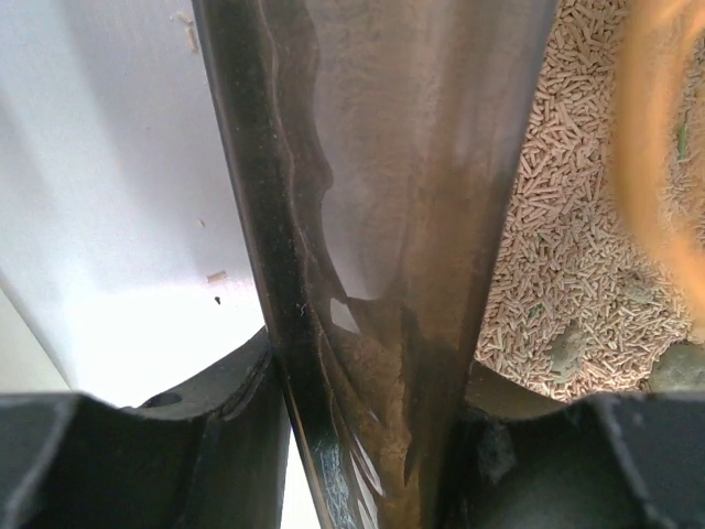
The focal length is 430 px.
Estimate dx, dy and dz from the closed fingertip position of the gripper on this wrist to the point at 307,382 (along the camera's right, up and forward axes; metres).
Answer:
(-0.012, -0.016, -0.024)

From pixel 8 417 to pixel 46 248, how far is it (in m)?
0.128

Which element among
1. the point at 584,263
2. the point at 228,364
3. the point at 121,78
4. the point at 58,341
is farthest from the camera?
the point at 584,263

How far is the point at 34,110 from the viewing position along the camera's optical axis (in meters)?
0.121

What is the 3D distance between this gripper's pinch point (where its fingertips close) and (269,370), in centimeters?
5.8

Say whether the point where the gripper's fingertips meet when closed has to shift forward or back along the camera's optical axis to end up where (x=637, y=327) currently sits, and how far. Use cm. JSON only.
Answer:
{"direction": "forward", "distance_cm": 4.4}

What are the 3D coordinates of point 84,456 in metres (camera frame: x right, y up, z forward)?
(-0.023, -0.016, 0.035)

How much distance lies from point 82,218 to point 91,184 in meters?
0.012

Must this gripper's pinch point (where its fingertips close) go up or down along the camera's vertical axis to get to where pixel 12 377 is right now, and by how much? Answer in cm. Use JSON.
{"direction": "down", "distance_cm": 2.1}

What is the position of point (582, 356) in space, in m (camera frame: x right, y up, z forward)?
(0.103, -0.042, 0.195)

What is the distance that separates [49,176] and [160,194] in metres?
0.032

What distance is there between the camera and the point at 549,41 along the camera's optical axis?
139 mm

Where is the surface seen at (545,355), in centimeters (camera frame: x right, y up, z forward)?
(8.5, -4.0, 19.1)

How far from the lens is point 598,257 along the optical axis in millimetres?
182

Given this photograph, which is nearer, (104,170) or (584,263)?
(104,170)

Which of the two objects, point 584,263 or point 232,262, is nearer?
point 232,262

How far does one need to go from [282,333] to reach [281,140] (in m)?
0.057

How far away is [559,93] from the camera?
151 mm

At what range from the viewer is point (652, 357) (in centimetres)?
19.9

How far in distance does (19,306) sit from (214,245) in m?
0.067

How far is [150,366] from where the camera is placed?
0.534 ft

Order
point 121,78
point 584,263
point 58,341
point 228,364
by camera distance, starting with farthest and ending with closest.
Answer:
point 584,263 > point 58,341 > point 121,78 > point 228,364

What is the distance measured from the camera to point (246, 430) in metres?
0.072

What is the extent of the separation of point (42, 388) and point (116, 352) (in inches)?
1.08

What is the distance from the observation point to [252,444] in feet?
0.252

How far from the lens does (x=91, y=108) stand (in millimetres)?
124
